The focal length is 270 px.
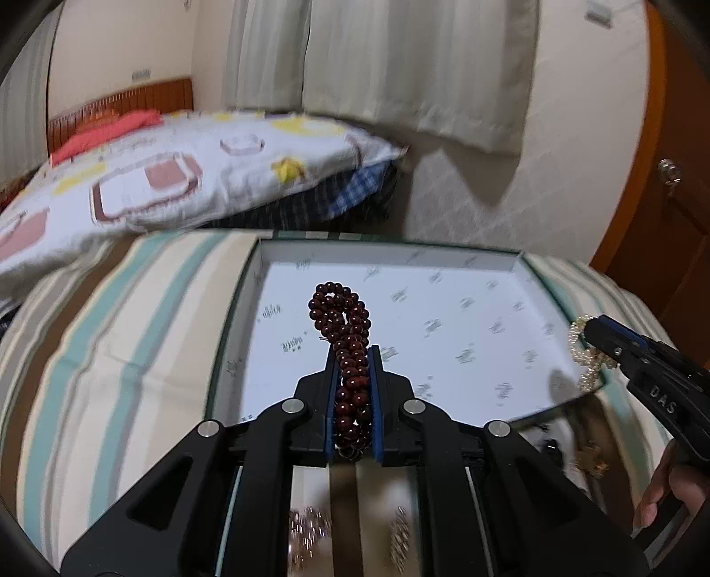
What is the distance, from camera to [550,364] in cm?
21.6

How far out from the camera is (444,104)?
2.116 feet

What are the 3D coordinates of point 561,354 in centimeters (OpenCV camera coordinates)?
(22.2, 7.3, 22.5)

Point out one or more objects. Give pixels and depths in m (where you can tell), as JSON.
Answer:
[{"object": "wooden door", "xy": [666, 200]}, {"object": "shallow white box", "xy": [466, 284], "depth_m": 0.297}, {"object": "dark red bead bracelet", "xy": [342, 311]}, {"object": "pearls", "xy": [590, 360]}, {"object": "striped cloth", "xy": [111, 355]}, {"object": "bed", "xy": [155, 178], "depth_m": 0.424}]

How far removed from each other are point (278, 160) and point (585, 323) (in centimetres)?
64.8

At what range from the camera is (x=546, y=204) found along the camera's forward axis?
24.87 inches

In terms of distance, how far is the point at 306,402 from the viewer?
76mm

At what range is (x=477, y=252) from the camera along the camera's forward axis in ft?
1.00

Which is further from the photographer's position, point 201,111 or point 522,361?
point 201,111

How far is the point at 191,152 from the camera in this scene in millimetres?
519

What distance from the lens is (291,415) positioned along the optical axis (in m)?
0.07

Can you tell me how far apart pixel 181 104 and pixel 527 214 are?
256.2cm

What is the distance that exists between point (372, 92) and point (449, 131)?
0.871 ft

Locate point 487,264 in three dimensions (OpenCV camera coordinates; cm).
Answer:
(16.8, -2.8, 31.7)

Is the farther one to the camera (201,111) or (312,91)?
(201,111)

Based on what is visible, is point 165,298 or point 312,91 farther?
point 312,91

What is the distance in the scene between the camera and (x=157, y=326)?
0.20m

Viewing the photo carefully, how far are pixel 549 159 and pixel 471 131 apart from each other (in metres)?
0.24
